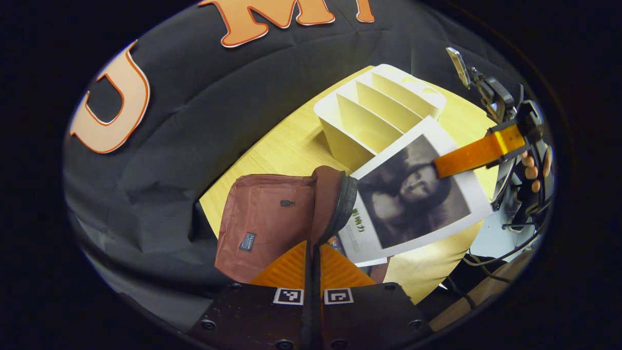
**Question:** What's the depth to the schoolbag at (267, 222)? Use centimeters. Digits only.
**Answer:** 32.1

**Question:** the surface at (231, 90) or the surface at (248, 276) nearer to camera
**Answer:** surface at (248, 276)

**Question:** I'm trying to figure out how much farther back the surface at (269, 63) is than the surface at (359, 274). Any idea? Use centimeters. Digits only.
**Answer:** 22.8

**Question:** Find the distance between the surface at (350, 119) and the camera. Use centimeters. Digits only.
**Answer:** 41.7

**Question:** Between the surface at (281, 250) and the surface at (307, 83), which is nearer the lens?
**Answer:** surface at (281, 250)

